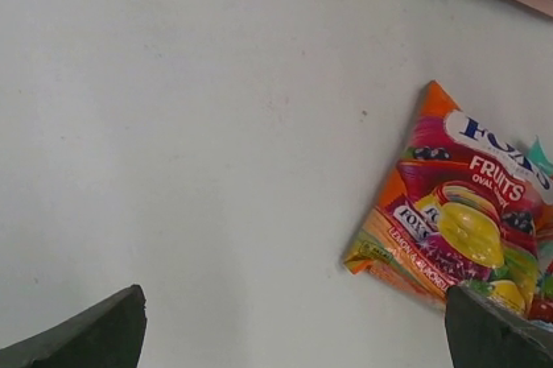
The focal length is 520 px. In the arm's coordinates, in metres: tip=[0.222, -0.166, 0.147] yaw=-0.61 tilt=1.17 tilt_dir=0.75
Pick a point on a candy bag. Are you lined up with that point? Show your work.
Candy bag: pixel (462, 202)
Going straight down, the gripper lands at: (180, 327)
Gap right in the picture ≈ 0.168 m
Gap up in the picture ≈ 0.079 m
Picture right, in the arm's axes = (cos(yaw), sin(yaw)) = (cos(-0.61), sin(-0.61)) = (0.820, -0.573)
Picture up, in the arm's axes = (-sin(yaw), cos(yaw)) = (0.573, 0.820)
Move = gap right × picture right + gap up × picture up = 0.168 × (0.820, -0.573) + 0.079 × (0.573, 0.820) = (0.183, -0.031) m
New position = tip + move = (0.222, -0.166) + (0.183, -0.031) = (0.405, -0.197) m
Length of the move = √(0.183² + (-0.031)²) = 0.186 m
Lined up (within 0.02 m)? 0.186 ≥ 0.02, so no
